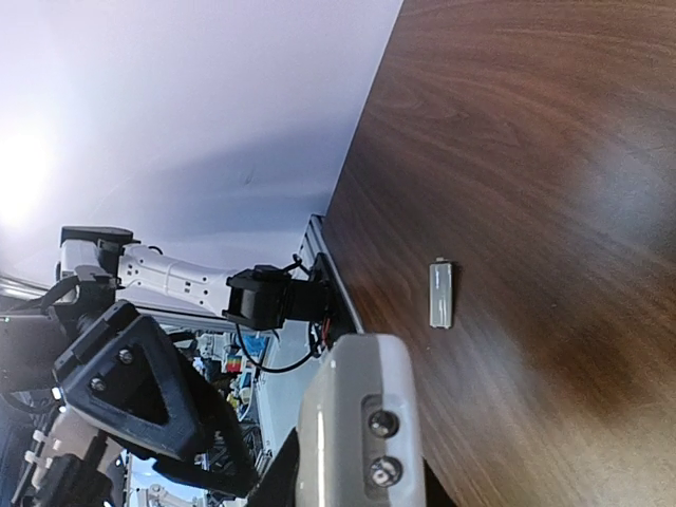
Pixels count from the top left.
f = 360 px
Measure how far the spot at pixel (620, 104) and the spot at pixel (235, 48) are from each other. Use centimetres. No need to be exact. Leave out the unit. 53
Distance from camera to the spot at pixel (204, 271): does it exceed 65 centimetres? no
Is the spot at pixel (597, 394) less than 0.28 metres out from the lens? yes
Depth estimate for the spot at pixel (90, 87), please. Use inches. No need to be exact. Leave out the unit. 18
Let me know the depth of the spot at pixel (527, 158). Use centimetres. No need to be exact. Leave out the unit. 24
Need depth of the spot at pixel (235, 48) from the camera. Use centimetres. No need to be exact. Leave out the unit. 49
